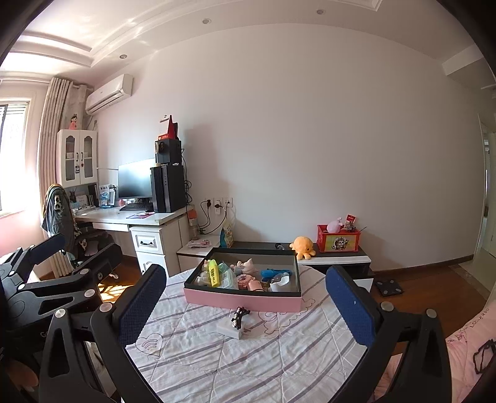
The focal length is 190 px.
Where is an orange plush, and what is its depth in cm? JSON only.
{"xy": [302, 246], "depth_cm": 129.0}
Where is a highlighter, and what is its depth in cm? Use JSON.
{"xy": [214, 273], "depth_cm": 47.7}
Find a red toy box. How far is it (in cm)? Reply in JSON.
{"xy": [338, 241], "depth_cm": 131.0}
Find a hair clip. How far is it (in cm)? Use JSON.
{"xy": [238, 314], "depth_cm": 35.6}
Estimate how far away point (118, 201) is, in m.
1.85
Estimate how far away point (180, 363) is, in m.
0.24
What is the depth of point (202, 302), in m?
0.42
